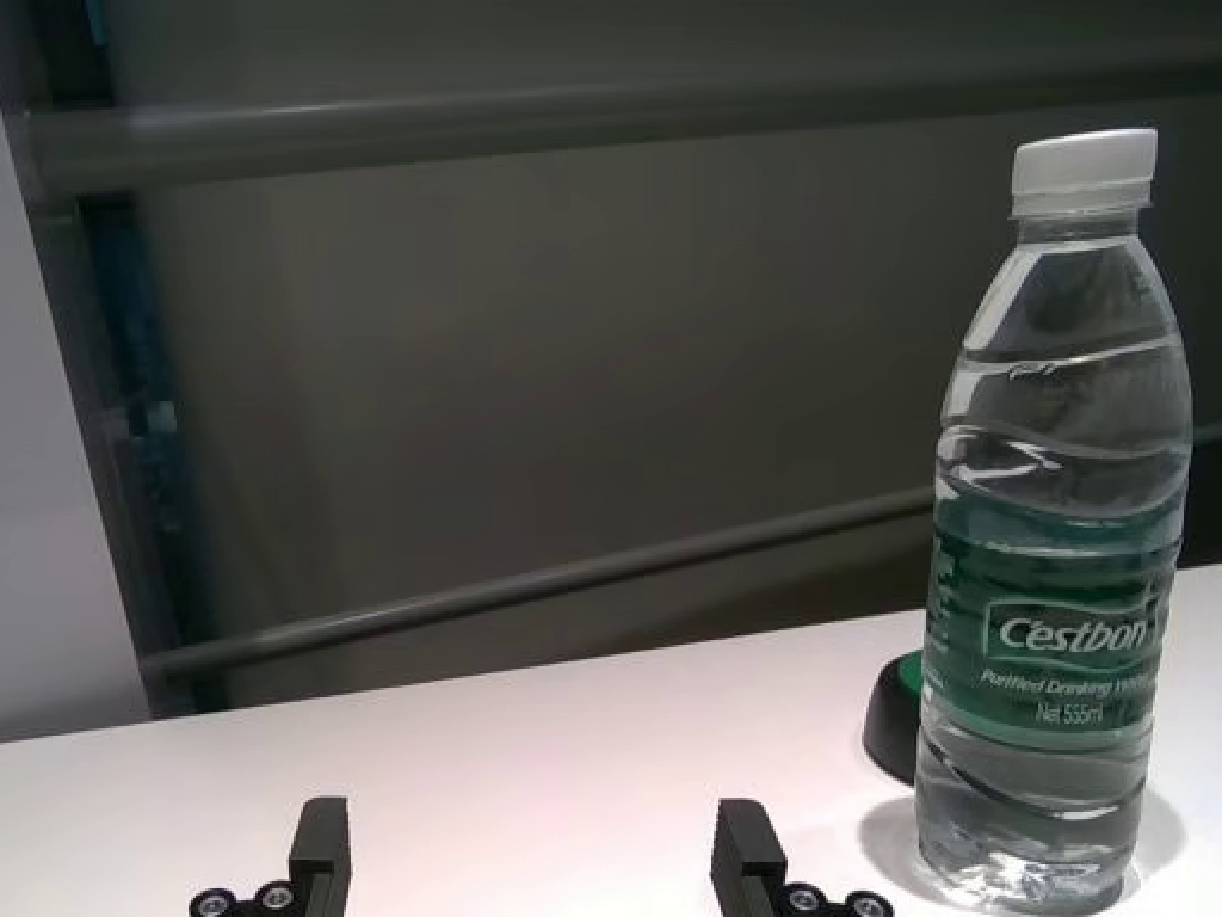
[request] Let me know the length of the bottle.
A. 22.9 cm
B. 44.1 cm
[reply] A
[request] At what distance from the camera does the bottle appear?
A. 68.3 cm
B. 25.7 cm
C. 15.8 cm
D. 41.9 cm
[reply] B
